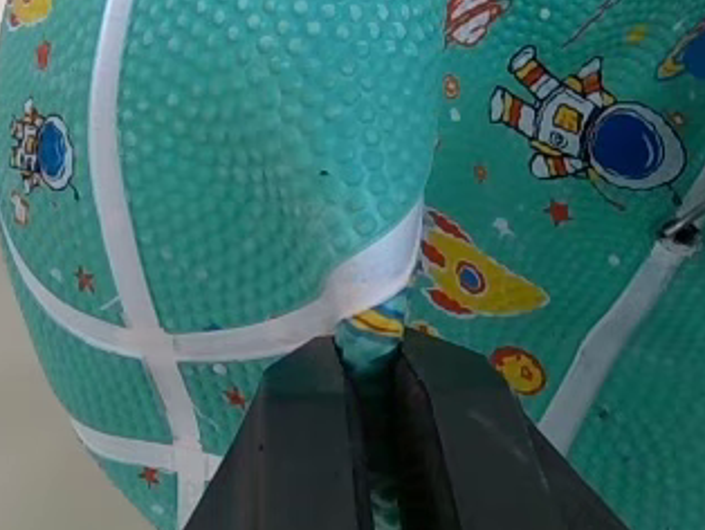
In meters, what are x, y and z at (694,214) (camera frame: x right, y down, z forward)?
(0.063, -0.009, 0.169)

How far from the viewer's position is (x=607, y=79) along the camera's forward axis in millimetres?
170

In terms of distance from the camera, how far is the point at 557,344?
0.526ft

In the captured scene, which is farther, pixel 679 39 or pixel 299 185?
pixel 679 39

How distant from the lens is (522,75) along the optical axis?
6.61 inches

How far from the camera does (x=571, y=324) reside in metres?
0.162

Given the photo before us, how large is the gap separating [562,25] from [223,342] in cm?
9.6

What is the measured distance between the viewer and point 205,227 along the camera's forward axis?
0.325ft

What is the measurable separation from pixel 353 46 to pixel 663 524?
90 millimetres

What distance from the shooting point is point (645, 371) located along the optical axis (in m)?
0.152

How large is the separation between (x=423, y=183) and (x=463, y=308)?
6.9 centimetres

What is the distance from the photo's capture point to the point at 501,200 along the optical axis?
0.172 m

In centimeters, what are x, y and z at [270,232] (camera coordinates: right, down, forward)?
(-0.9, -0.4, 9.6)

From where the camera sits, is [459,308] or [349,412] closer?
[349,412]

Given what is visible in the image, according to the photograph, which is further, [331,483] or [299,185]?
[299,185]

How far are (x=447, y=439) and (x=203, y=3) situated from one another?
5.2cm

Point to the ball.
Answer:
[463,183]

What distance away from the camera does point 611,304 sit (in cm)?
16.3
